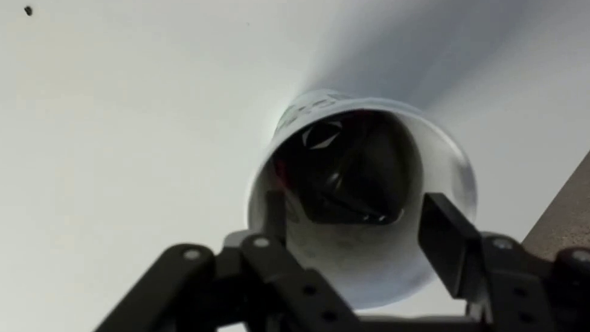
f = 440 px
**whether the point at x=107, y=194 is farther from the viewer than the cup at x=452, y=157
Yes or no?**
Yes

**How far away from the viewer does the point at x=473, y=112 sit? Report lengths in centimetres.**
28.0

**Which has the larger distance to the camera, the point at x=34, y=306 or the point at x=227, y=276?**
point at x=34, y=306

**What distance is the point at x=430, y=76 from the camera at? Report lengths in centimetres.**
27.1

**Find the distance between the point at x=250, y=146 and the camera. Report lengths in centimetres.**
27.7

